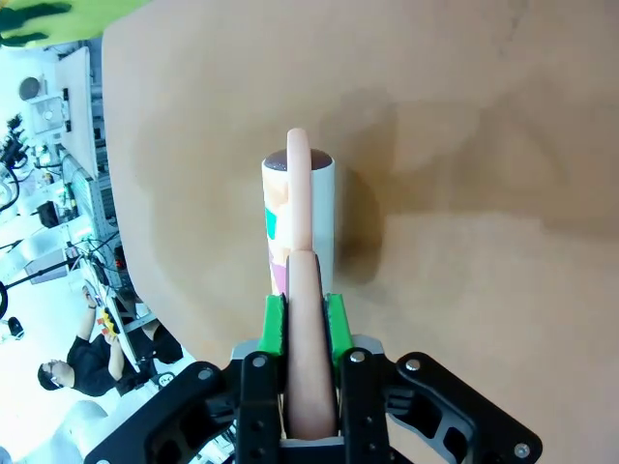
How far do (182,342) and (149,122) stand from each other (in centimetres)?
41.0

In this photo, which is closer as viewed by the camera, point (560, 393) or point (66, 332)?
point (560, 393)

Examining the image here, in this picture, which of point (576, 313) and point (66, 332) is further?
point (66, 332)

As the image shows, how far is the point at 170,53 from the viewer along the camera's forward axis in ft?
1.228

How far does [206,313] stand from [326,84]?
0.380 m

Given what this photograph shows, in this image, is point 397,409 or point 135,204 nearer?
point 397,409

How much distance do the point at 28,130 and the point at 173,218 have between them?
1.847 m

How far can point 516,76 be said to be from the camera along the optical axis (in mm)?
143

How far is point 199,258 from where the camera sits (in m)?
0.458

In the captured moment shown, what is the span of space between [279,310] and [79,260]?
8.473ft

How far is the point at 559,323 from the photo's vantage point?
0.161 meters

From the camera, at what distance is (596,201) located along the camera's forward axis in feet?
0.435

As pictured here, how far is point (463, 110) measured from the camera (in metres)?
0.171

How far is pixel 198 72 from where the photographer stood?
343mm

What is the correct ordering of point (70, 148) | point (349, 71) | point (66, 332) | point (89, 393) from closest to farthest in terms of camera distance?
point (349, 71) → point (70, 148) → point (89, 393) → point (66, 332)

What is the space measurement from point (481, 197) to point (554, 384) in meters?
0.128

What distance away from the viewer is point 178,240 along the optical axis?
0.494 m

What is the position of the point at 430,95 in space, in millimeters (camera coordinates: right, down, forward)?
(69, -82, 182)

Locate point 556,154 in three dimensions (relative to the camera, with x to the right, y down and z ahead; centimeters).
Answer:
(12.3, -4.2, 14.2)

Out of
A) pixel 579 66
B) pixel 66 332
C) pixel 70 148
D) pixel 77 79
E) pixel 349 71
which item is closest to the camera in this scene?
pixel 579 66

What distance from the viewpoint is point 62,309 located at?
2879 mm

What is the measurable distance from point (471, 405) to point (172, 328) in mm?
647

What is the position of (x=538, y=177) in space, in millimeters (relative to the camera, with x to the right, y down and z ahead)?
(117, -32, 153)
